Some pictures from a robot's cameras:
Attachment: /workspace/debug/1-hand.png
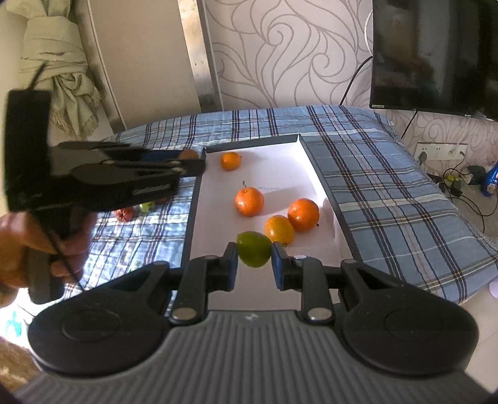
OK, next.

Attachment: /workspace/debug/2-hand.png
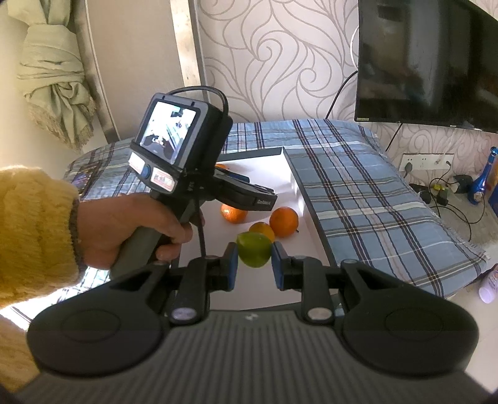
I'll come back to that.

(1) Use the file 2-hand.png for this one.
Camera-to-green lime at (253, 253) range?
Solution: 139mm, roughly.
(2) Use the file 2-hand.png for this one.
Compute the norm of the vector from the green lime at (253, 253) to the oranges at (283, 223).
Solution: About 159mm, straight-line.
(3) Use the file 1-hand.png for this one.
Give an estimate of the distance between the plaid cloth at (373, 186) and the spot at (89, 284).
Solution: Roughly 456mm.
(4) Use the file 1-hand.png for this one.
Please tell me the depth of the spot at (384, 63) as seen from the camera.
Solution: Maybe 506mm.
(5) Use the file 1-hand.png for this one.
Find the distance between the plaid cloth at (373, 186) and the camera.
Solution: 338mm, roughly.
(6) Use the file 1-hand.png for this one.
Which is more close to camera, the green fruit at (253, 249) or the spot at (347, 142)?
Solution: Closer: the green fruit at (253, 249)
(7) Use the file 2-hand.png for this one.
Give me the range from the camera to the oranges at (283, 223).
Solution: Depth: 293mm.
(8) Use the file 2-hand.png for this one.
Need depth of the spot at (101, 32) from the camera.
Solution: I'd say 476mm.
